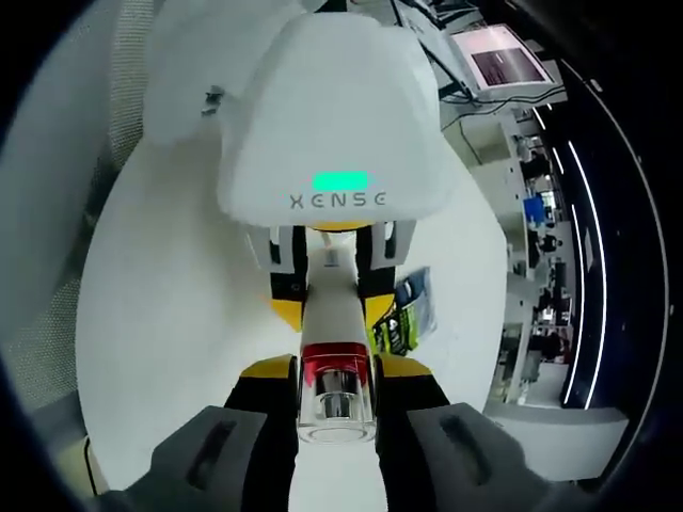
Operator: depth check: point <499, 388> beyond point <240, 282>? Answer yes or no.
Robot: yes
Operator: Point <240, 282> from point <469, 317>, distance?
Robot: about 527 mm
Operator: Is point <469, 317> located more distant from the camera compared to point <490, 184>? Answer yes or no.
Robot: no
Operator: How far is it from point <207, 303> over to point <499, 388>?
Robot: about 3183 mm
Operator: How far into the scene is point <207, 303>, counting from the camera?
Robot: about 166 mm
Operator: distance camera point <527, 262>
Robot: about 1656 mm
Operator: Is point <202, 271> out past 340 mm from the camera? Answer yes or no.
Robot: no
